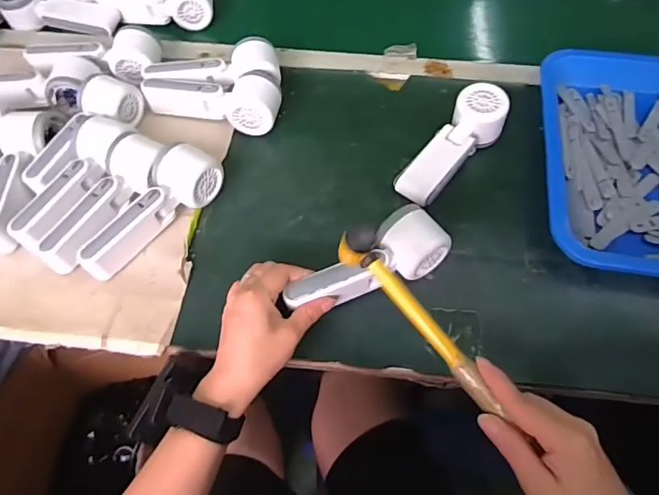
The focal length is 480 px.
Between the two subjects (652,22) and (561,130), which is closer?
(561,130)

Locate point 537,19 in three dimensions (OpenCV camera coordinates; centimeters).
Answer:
(46.8, -51.1, 108.0)

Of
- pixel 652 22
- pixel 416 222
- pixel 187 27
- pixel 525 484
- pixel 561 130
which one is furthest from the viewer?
pixel 652 22

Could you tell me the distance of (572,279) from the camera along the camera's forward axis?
491mm

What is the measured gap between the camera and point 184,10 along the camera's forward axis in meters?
0.680

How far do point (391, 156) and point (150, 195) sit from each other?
27.8 cm

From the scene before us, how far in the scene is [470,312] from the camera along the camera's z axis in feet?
1.524

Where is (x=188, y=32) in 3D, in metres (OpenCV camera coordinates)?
(-0.209, -0.319, 0.716)

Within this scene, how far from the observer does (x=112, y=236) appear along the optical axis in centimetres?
46.6

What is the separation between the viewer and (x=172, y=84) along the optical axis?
0.591 meters

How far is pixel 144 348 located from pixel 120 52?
0.387m

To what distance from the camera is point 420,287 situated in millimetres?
485

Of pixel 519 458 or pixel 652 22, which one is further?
pixel 652 22

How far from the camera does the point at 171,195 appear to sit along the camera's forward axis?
501 millimetres

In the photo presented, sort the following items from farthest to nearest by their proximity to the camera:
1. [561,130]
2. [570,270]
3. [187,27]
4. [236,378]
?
1. [187,27]
2. [561,130]
3. [570,270]
4. [236,378]

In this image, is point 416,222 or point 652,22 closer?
point 416,222

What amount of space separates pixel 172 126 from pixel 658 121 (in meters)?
0.602

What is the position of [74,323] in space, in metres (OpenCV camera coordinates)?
(-0.245, 0.073, 0.462)

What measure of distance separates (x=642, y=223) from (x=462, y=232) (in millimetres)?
190

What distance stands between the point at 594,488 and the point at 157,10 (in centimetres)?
75.6

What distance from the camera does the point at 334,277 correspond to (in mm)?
435

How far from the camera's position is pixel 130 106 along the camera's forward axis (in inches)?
22.72

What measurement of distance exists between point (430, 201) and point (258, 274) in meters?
0.214
